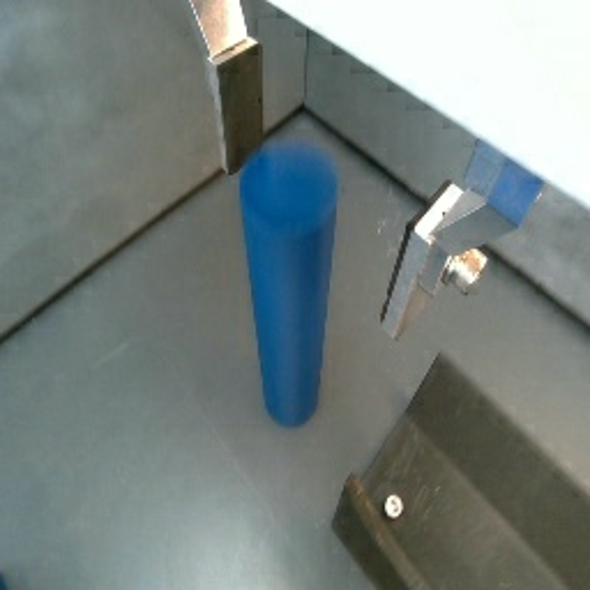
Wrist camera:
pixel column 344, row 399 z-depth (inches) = 10.4
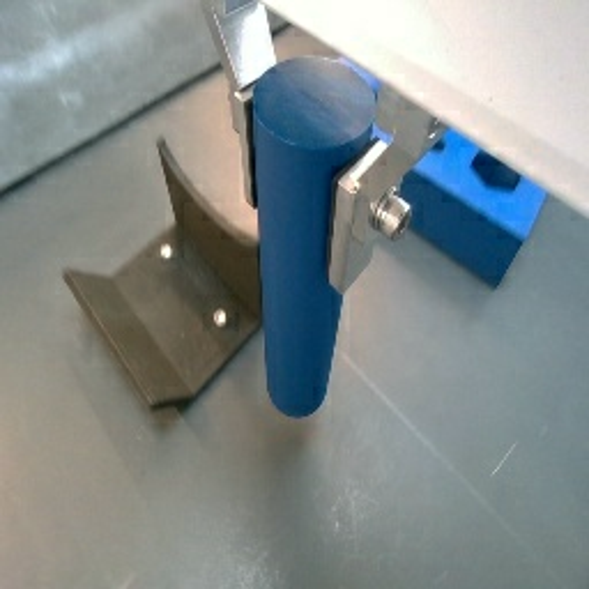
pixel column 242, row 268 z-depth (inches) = 10.7
